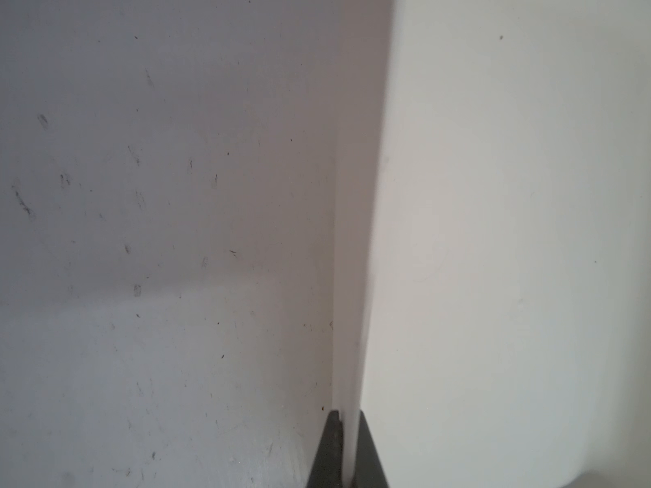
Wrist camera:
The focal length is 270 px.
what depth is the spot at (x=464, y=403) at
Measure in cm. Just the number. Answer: 13.9
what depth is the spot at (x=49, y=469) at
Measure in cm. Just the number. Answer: 14.7
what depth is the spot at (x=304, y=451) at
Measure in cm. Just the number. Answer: 17.5
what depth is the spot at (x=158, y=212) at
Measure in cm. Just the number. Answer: 16.7
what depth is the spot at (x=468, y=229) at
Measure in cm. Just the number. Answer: 12.6
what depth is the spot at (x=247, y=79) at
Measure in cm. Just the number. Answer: 18.3
